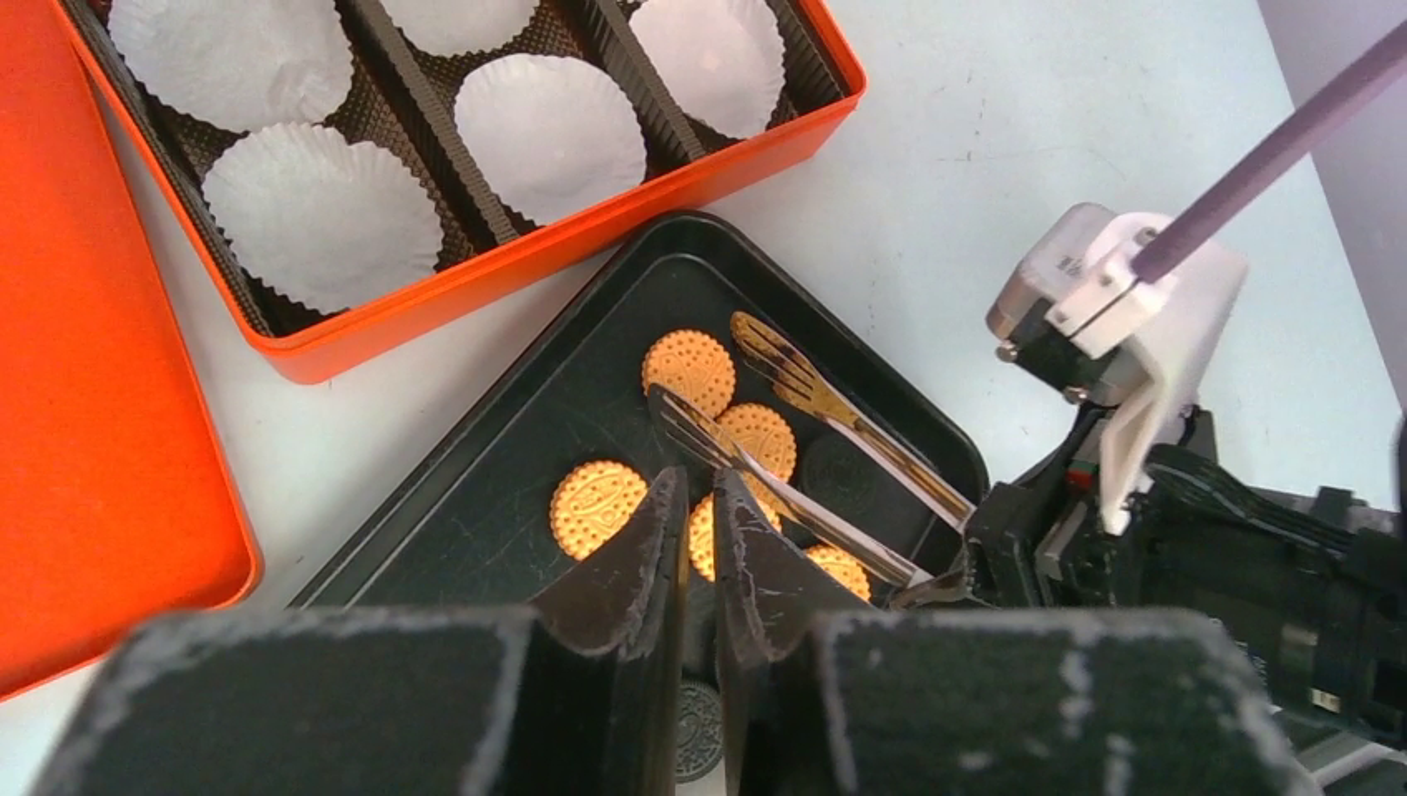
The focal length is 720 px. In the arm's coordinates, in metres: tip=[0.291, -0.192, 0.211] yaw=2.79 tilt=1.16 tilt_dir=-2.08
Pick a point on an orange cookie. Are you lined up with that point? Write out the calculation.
Orange cookie: pixel (598, 496)
Going straight down, the gripper lands at: (561, 539)
Offset right in the picture ~ 0.014 m
Offset up in the picture ~ 0.019 m
Picture right, in the arm's axes = (cos(yaw), sin(yaw)) = (cos(2.79), sin(2.79)) = (-0.939, 0.344)
Picture up, in the arm's axes = (-sin(yaw), cos(yaw)) = (-0.344, -0.939)
Move = offset right * picture right + offset up * picture up = 0.014 * (-0.939, 0.344) + 0.019 * (-0.344, -0.939) = (-0.020, -0.013) m
Target = tip + move = (0.291, -0.192) + (-0.020, -0.013) = (0.271, -0.205) m
Distance to move = sqrt((-0.020)**2 + (-0.013)**2) = 0.024 m
Lined up (within 0.02 m)? 0.024 >= 0.02, so no
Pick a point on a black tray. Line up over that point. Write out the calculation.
Black tray: pixel (452, 546)
Going straight down, the gripper lands at: (561, 539)
Offset right in the picture ~ -0.049 m
Offset up in the picture ~ -0.004 m
Picture right, in the arm's axes = (cos(yaw), sin(yaw)) = (cos(2.79), sin(2.79)) = (-0.939, 0.344)
Picture up, in the arm's axes = (-sin(yaw), cos(yaw)) = (-0.344, -0.939)
Move = offset right * picture right + offset up * picture up = -0.049 * (-0.939, 0.344) + (-0.004) * (-0.344, -0.939) = (0.047, -0.013) m
Target = tip + move = (0.291, -0.192) + (0.047, -0.013) = (0.338, -0.205) m
Distance to move = sqrt(0.047**2 + (-0.013)**2) = 0.049 m
Lined up before moving (within 0.02 m)? 0.049 >= 0.02, so no
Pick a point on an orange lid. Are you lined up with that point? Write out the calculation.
Orange lid: pixel (125, 534)
Going straight down, the gripper lands at: (561, 539)
Offset right in the picture ~ -0.171 m
Offset up in the picture ~ -0.001 m
Picture right, in the arm's axes = (cos(yaw), sin(yaw)) = (cos(2.79), sin(2.79)) = (-0.939, 0.344)
Picture up, in the arm's axes = (-sin(yaw), cos(yaw)) = (-0.344, -0.939)
Move = offset right * picture right + offset up * picture up = -0.171 * (-0.939, 0.344) + (-0.001) * (-0.344, -0.939) = (0.161, -0.058) m
Target = tip + move = (0.291, -0.192) + (0.161, -0.058) = (0.452, -0.250) m
Distance to move = sqrt(0.161**2 + (-0.058)**2) = 0.171 m
Lined up (within 0.02 m)? 0.171 >= 0.02, so no
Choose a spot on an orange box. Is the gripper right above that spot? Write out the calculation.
Orange box: pixel (339, 340)
Going straight down, the gripper lands at: (561, 539)
Offset right in the picture ~ -0.097 m
Offset up in the picture ~ 0.073 m
Picture right, in the arm's axes = (cos(yaw), sin(yaw)) = (cos(2.79), sin(2.79)) = (-0.939, 0.344)
Picture up, in the arm's axes = (-sin(yaw), cos(yaw)) = (-0.344, -0.939)
Move = offset right * picture right + offset up * picture up = -0.097 * (-0.939, 0.344) + 0.073 * (-0.344, -0.939) = (0.066, -0.102) m
Target = tip + move = (0.291, -0.192) + (0.066, -0.102) = (0.357, -0.294) m
Distance to move = sqrt(0.066**2 + (-0.102)**2) = 0.121 m
Lined up (within 0.02 m)? 0.121 >= 0.02, so no
